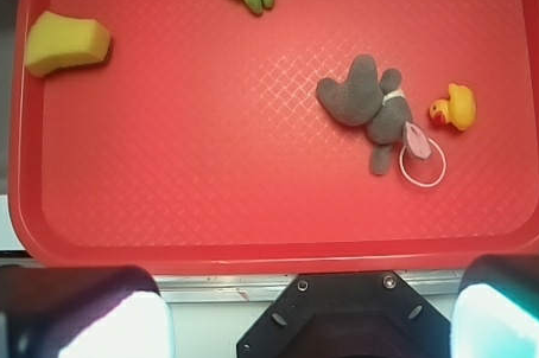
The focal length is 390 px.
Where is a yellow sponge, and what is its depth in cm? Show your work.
Pixel: (68, 43)
Endpoints: (27, 41), (108, 56)
Size in the image = sqrt((108 - 27)^2 + (56 - 41)^2) = 82 px
Actual size ≈ 6.4 cm
Depth = focal length * actual size / size in the image = 390 * 6.4 / 82 = 30.4 cm
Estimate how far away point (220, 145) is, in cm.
30.5
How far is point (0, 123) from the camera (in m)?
0.321
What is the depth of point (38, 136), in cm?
30.6
